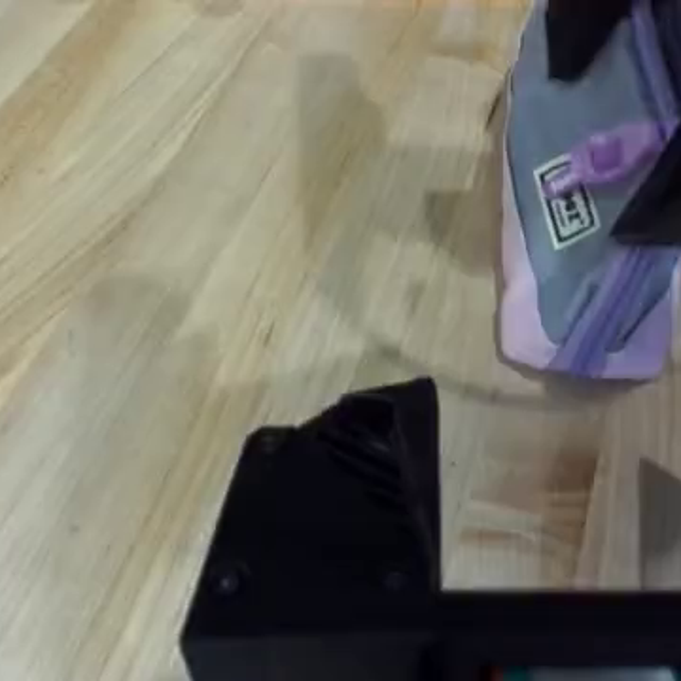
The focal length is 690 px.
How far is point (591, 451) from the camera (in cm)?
28.0
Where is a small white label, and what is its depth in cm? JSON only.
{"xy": [570, 214], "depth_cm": 27.7}
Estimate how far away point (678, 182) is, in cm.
20.4
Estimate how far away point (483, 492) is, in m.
0.27
